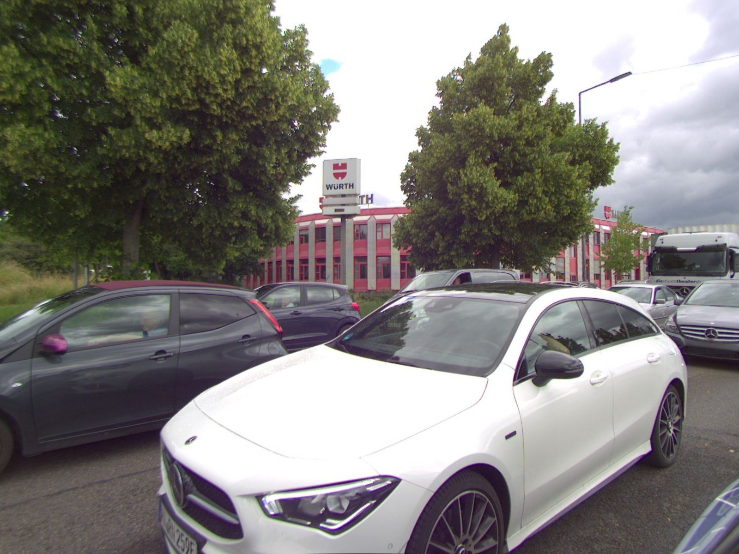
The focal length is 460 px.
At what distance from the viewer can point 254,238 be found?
12.1 m

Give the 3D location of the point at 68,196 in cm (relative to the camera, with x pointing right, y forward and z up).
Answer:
(-720, 1082, 185)

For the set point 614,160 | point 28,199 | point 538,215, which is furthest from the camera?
point 614,160

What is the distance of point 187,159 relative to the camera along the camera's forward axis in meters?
9.17

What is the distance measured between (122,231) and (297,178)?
16.2 ft

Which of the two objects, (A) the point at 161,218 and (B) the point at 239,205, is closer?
(B) the point at 239,205

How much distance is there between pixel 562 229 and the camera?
2136 centimetres

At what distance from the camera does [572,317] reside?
129 inches

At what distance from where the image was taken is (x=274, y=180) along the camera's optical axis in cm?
1145

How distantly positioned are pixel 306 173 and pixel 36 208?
6.71 metres

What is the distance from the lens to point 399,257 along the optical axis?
3965 centimetres

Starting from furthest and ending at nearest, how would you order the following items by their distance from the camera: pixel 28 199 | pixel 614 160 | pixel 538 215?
pixel 614 160
pixel 538 215
pixel 28 199

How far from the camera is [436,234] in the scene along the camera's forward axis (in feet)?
63.0

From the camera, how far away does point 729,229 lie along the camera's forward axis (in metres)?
16.4

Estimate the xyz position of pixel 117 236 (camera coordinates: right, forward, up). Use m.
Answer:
(-6.90, 12.44, 1.07)

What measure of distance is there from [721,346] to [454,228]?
1160cm

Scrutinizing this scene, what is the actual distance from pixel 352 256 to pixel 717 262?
28353 millimetres

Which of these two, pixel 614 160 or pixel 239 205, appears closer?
pixel 239 205

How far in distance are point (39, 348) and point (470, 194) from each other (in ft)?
49.2

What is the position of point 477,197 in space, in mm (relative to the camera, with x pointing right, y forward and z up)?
(3848, 16414, 2746)

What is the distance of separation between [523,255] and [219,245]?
42.4 feet

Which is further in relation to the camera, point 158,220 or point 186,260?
point 186,260

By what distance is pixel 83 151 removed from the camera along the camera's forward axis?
406 inches
